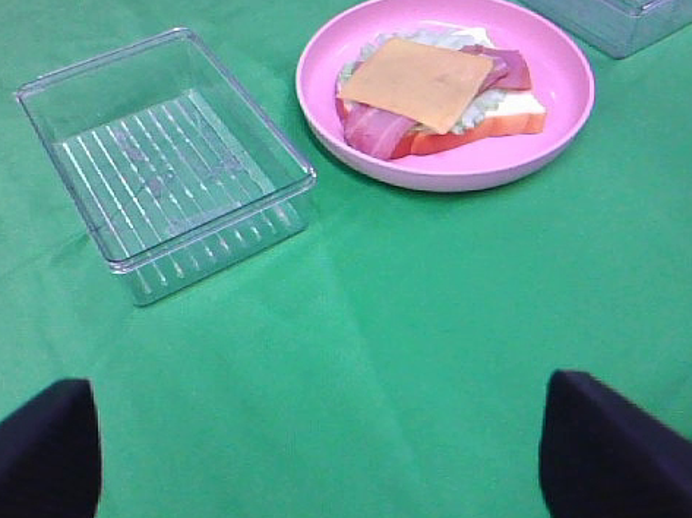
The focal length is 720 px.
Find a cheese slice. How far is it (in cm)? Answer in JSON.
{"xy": [426, 84], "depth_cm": 51.1}
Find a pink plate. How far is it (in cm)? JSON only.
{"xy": [484, 164], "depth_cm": 49.7}
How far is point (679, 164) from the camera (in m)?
0.50
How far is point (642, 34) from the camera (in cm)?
56.6
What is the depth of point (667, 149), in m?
0.51
